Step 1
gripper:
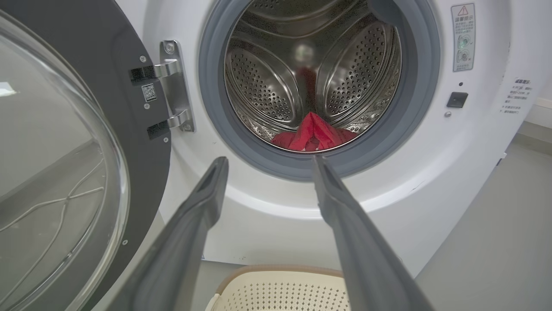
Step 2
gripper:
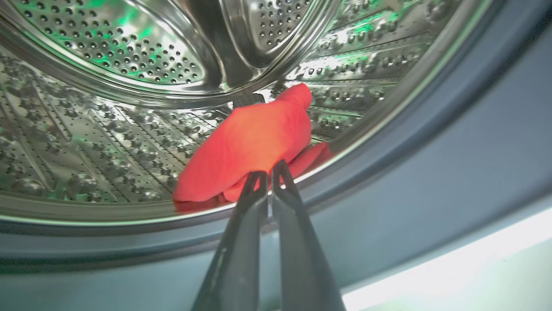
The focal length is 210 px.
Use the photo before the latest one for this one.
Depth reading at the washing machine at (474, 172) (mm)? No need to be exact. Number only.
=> 335
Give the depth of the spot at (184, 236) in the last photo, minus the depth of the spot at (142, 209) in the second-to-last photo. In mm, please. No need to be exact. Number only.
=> -168
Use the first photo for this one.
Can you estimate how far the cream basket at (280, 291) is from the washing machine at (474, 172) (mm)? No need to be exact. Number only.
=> 427
